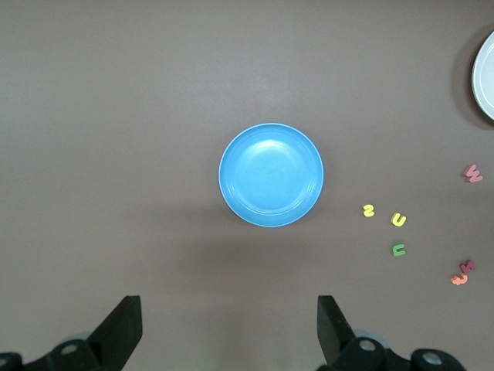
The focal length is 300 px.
fingertip-to-blue plate at pixel [272, 175] distance - 0.430 metres
